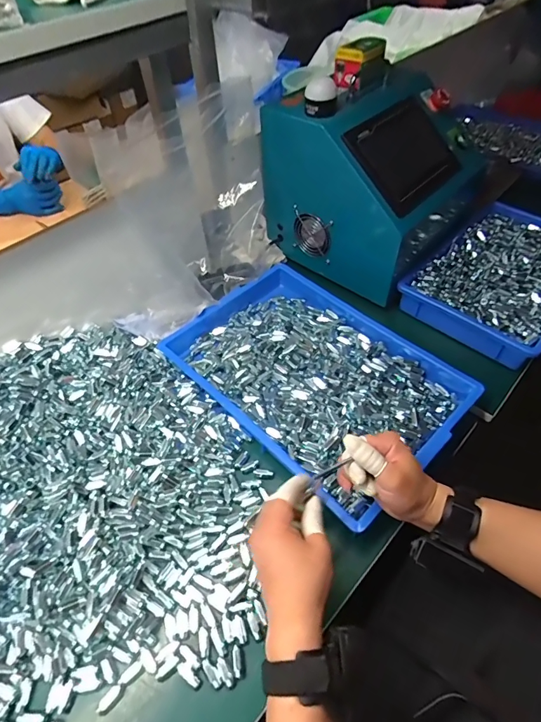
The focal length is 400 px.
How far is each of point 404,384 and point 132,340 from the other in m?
0.458

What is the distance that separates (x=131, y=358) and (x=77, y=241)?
203 mm

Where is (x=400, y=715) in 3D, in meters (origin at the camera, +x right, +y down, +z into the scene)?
(0.131, 0.356, 0.405)

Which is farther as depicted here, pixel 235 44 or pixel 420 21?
pixel 420 21

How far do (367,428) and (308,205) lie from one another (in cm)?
39.7

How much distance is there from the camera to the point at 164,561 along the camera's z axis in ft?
1.611

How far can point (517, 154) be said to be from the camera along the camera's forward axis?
105.2 cm

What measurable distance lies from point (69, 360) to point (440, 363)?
57.0 cm

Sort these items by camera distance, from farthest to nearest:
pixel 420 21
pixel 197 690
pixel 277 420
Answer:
pixel 420 21 > pixel 277 420 > pixel 197 690

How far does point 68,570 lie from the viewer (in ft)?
1.531

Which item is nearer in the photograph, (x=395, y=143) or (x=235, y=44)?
(x=395, y=143)

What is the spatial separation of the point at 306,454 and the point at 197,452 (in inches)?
5.99

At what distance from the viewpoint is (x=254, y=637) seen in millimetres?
440

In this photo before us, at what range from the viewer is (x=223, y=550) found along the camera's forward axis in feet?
1.626

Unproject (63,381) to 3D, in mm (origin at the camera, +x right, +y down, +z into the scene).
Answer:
(-313, 31, 613)

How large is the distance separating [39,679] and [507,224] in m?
1.013

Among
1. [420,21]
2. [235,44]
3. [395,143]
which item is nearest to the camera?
[395,143]

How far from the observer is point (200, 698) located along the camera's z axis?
1.342 ft

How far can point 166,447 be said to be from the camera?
1.858 ft

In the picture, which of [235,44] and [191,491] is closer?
[191,491]

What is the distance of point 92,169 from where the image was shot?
0.974m

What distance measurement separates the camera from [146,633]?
17.39 inches

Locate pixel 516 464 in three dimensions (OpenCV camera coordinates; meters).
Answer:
(0.845, 0.354, 1.387)
